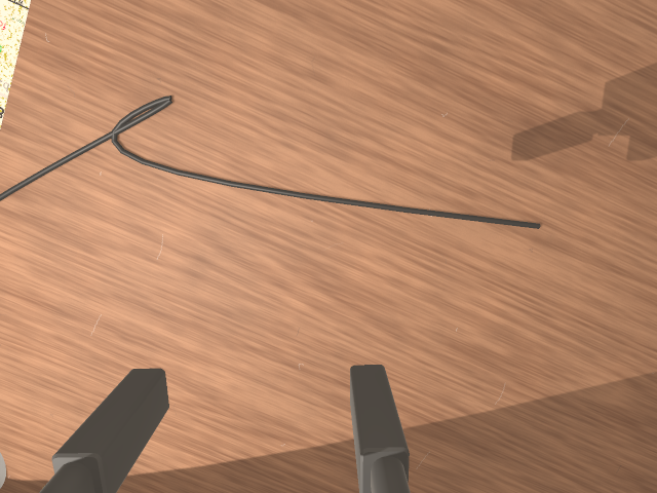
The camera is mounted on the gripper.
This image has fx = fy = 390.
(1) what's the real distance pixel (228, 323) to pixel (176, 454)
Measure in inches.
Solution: Straight line: 6.1 inches.
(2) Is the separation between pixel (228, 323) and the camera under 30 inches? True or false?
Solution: True
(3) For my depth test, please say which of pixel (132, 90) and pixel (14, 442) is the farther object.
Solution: The more distant is pixel (14, 442).
